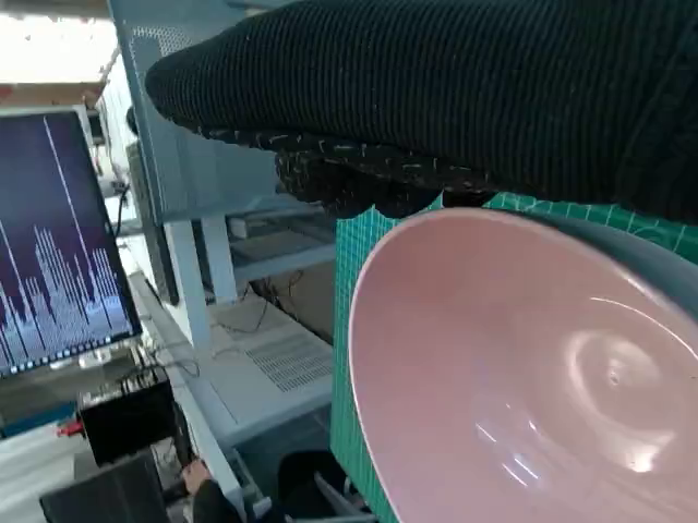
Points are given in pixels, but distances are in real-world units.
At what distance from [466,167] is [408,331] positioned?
93 millimetres

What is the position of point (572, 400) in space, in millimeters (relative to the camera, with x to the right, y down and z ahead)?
(75, 47, 146)

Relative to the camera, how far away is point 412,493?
6.05 inches

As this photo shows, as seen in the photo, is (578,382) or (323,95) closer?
(323,95)

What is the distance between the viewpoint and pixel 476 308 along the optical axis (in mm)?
144

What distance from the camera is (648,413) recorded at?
12.7cm

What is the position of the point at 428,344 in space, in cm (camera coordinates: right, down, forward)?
(2.8, 2.9, 15.2)

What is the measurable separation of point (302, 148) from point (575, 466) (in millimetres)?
139

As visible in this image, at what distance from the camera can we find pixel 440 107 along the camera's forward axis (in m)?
0.062

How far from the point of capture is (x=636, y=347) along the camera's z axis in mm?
124

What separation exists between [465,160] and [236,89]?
41 millimetres

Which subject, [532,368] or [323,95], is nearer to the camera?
[323,95]

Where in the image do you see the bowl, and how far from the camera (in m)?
(524, 371), 0.152 m

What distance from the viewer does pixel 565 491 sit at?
0.144 m

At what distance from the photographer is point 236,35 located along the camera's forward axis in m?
0.076

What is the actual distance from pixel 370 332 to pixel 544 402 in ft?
0.217

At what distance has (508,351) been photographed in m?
0.151

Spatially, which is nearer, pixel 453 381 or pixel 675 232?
pixel 453 381
